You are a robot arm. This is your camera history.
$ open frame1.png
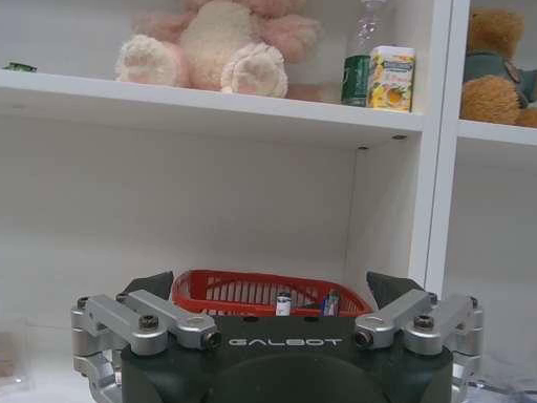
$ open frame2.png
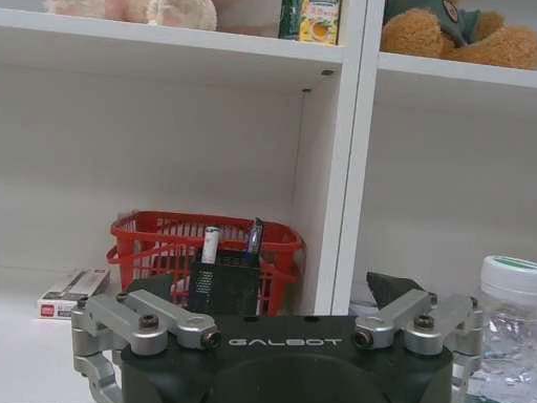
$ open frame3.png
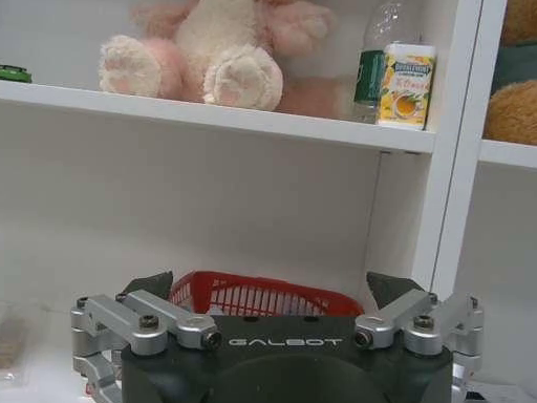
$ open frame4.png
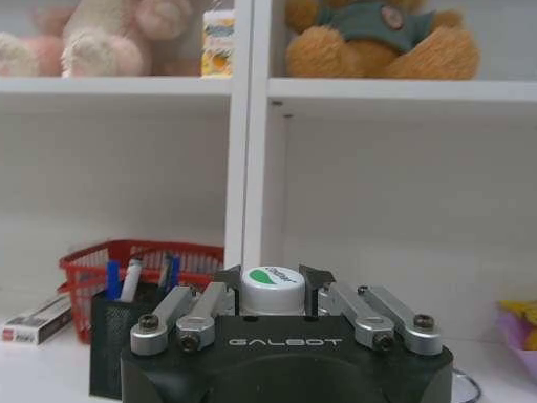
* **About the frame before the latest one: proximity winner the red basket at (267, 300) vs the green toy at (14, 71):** The green toy.
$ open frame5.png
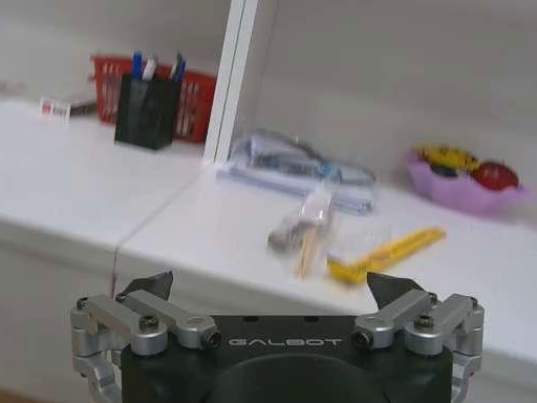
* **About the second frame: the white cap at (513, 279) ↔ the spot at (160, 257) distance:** 38.3 cm.
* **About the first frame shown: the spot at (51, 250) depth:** 63.5 cm.
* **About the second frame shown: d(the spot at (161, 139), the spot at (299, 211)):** 25.0 cm.
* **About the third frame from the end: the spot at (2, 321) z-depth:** 58.4 cm.
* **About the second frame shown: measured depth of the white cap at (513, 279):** 22.7 cm.
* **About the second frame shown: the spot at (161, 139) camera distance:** 65.6 cm.
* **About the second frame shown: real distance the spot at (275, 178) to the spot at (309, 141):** 11.2 cm.
